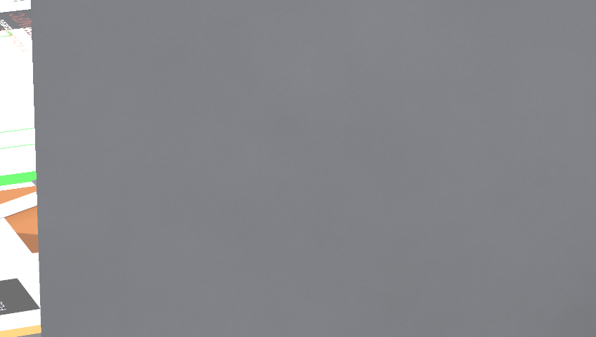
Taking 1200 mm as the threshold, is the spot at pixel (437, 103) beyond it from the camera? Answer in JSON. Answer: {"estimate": false}
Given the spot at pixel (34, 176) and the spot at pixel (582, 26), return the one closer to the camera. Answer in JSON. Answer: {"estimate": "spot at pixel (582, 26)"}
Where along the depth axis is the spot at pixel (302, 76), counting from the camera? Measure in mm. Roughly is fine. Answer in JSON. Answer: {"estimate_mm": 613}
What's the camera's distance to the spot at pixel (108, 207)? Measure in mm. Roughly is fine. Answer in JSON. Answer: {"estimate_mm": 631}
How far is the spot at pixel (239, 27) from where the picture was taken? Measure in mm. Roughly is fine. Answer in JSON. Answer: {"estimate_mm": 610}
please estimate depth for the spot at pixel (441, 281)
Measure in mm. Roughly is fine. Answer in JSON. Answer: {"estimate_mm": 629}
